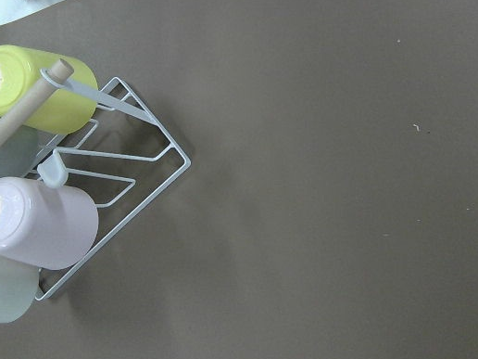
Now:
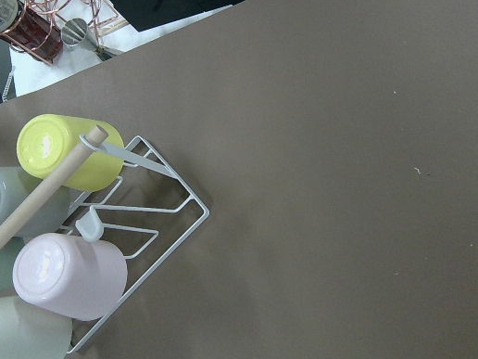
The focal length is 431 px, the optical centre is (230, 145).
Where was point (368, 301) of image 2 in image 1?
[352, 261]
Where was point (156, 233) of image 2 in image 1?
[132, 182]
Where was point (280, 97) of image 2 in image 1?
[272, 41]
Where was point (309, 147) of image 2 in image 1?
[301, 96]
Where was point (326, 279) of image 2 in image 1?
[310, 237]
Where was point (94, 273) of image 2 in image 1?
[59, 221]
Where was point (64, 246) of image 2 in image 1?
[24, 191]
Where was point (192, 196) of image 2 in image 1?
[172, 144]
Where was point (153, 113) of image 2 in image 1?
[133, 53]
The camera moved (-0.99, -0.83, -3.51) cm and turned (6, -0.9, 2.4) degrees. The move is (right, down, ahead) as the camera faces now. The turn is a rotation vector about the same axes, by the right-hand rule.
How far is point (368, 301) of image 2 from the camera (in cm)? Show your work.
In image 1: (352, 261)
Lens distortion: small
Without the rotation = (352, 261) rotated by (-6, 0.9, -2.4) degrees = (370, 306)
Shift in y = 306 - 301 = 5 px, too small to triangulate
Depth ≈ 42.2 cm
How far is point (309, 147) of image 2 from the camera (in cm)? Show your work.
In image 1: (301, 96)
Lens distortion: small
Without the rotation = (301, 96) rotated by (-6, 0.9, -2.4) degrees = (306, 138)
Shift in y = 138 - 147 = -9 px, too small to triangulate
Depth ≈ 47.2 cm
